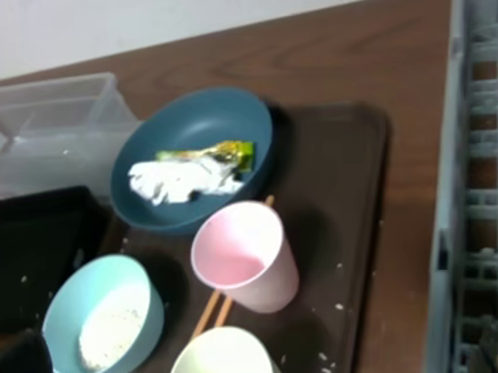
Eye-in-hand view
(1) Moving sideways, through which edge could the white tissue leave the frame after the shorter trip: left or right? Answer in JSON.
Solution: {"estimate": "left"}
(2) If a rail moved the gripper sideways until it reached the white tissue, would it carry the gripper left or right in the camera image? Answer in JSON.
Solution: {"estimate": "left"}
